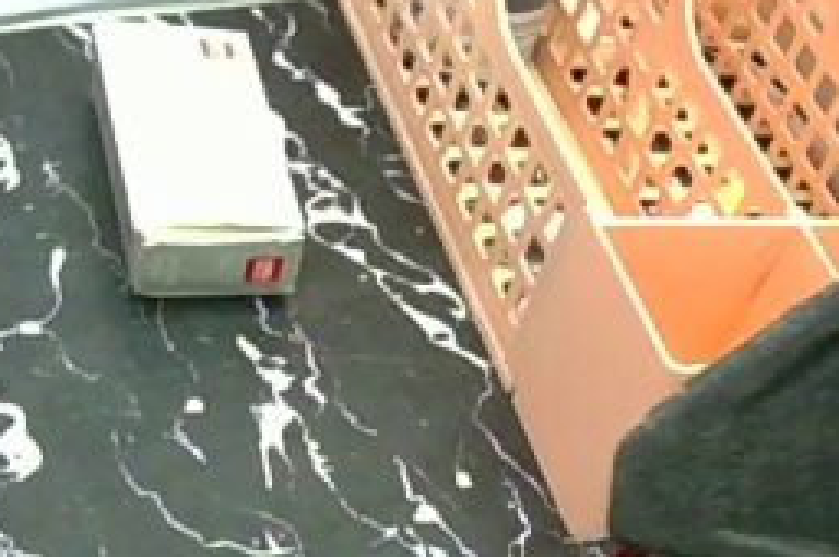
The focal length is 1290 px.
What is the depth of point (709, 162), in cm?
50.8
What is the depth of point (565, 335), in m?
0.424
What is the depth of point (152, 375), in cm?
41.6
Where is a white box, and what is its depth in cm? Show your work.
Pixel: (204, 201)
Edge pixels: (113, 173), (280, 141)
Span in the image = sqrt((280 - 113)^2 + (173 - 141)^2) = 170 px
True span: about 5.9 cm
Depth = focal length * true span / span in the image = 1290 * 5.9 / 170 = 44.8 cm
